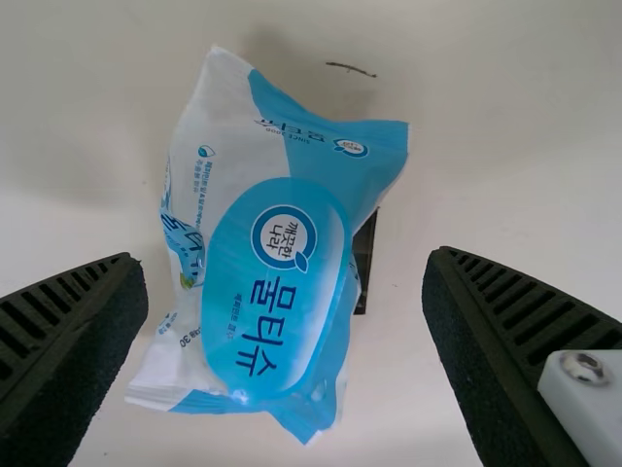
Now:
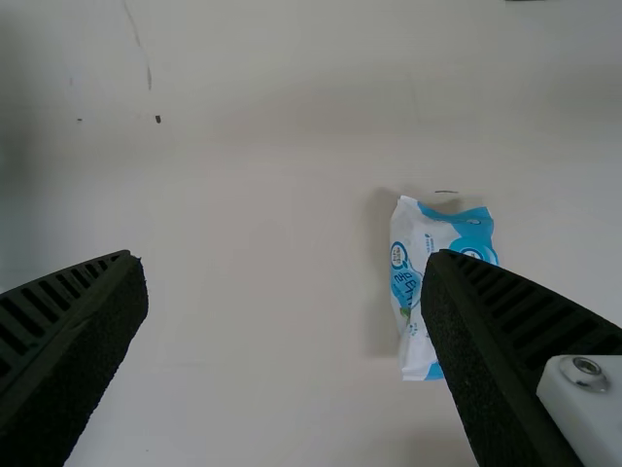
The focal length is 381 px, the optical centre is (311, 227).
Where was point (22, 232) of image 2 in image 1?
out of view
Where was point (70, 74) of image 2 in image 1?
out of view
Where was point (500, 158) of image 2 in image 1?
[511, 26]
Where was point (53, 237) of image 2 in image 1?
out of view
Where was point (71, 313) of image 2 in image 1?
on the gripper
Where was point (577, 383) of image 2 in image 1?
on the gripper
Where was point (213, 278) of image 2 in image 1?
out of view
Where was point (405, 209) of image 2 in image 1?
[204, 78]
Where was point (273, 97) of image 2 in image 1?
out of view
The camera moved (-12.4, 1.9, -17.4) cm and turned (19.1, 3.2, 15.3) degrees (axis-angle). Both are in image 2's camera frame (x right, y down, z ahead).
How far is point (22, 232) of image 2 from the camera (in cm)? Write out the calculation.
Match in image 1: out of view, so can't triangulate
Estimated depth ≈ 27.8 cm
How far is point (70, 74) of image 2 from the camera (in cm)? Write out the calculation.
Match in image 1: out of view, so can't triangulate
Estimated depth ≈ 30.0 cm
